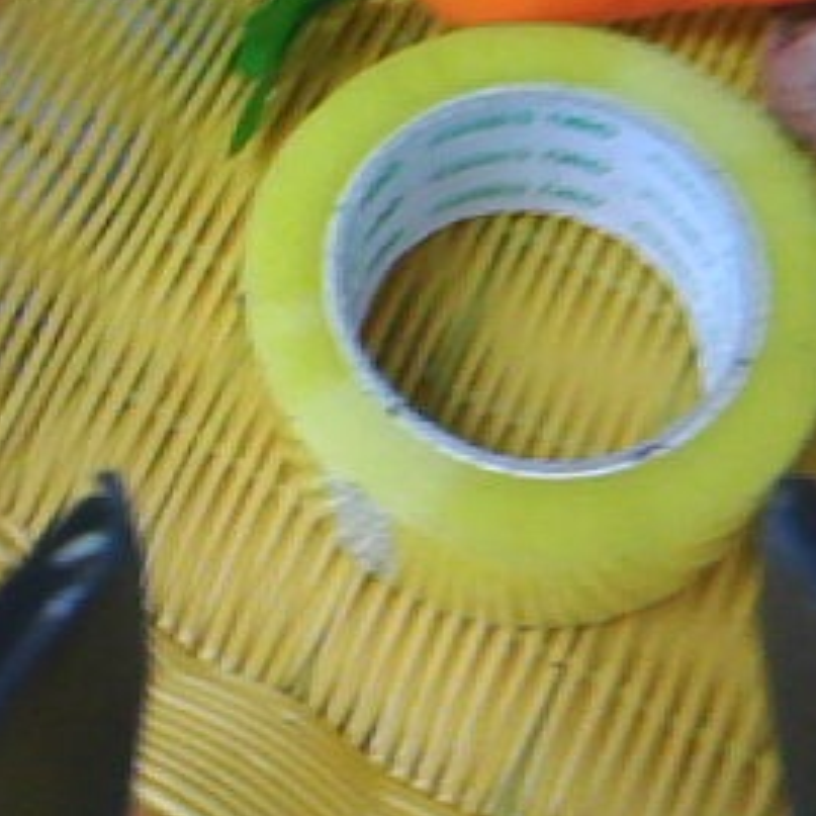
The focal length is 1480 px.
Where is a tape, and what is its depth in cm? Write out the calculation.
Pixel: (593, 128)
Edge pixels: (447, 37), (660, 595)
Span in pixels = sqrt((660 - 447)^2 + (595 - 37)^2) = 597 px
Physical span: about 11.6 cm
Distance from the camera = focal length * physical span / span in pixels = 1480 * 11.6 / 597 = 28.8 cm
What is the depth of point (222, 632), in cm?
29.1
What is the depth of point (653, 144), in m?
0.295
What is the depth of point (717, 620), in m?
0.293
